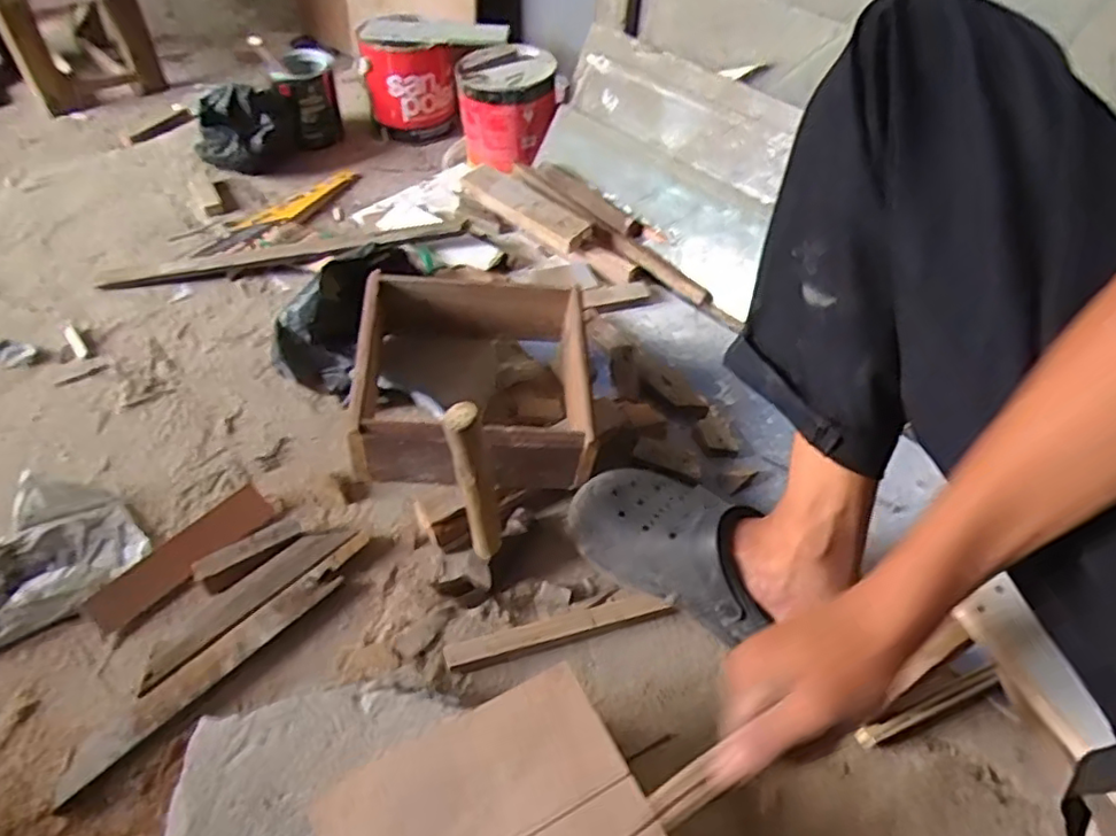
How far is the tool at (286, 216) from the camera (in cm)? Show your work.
Edges: (192, 256), (360, 178)
Actual size parallel to the image plane ≈ 27.9 cm
Size in pixels = √((360 - 192)² + (256 - 178)²) = 185 px
Focal length ≈ 700 px
Depth = focal length · actual size / size in pixels = 700 · 27.9 / 185 = 105.6 cm
